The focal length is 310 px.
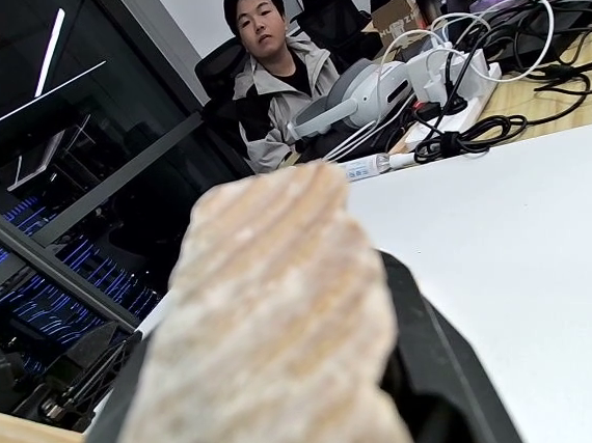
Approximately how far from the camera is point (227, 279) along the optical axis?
70 millimetres

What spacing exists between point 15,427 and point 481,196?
426mm

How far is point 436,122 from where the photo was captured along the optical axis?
0.476 metres

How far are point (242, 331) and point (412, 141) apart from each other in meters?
0.515

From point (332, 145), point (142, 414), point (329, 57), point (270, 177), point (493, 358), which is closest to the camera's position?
point (142, 414)

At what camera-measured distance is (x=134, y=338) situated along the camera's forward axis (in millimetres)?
301

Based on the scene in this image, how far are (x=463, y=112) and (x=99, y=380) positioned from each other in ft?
1.850

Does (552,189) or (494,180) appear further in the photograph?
(494,180)

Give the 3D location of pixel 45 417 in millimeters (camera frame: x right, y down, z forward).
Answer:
(-190, 149, 237)

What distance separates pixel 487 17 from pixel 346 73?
0.253 m

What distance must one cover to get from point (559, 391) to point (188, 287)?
23.7 cm

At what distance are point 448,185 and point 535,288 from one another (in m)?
0.188

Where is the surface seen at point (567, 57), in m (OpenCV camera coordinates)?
(0.425, -0.257, 0.486)

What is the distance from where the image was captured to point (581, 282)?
0.226m

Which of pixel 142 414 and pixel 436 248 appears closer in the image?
pixel 142 414

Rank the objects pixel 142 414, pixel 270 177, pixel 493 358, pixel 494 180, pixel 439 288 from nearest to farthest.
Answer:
pixel 142 414 < pixel 270 177 < pixel 493 358 < pixel 439 288 < pixel 494 180

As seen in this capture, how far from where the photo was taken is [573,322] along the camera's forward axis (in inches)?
8.27

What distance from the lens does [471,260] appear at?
29.6cm

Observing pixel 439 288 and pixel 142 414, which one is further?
pixel 439 288

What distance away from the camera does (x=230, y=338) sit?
61mm

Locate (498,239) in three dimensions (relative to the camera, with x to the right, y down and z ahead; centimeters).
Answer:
(19.4, 1.7, 29.7)

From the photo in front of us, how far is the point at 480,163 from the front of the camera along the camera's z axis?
398 mm

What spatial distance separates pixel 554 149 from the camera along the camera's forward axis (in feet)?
1.128
